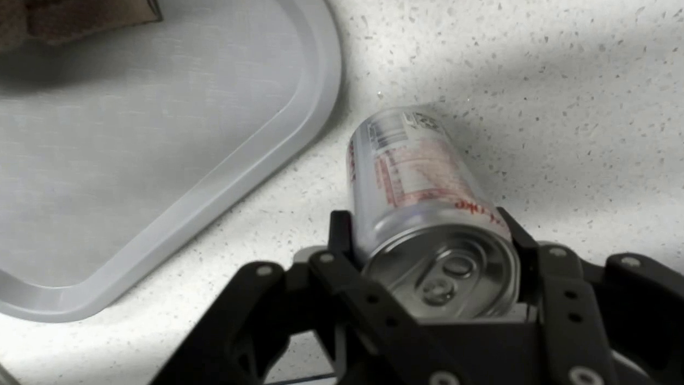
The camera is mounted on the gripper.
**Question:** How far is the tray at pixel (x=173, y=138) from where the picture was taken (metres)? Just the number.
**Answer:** 0.229

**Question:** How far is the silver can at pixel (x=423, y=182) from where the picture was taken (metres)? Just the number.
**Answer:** 0.142

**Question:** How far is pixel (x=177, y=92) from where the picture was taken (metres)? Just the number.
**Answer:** 0.215

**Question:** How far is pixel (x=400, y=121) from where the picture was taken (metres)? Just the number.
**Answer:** 0.183

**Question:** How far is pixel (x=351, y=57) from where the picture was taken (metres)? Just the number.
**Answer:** 0.211

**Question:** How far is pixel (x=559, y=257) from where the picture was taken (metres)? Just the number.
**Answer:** 0.120

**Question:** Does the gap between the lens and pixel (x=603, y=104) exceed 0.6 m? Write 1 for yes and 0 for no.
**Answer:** 0

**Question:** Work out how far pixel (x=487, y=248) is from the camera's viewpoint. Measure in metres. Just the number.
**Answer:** 0.134

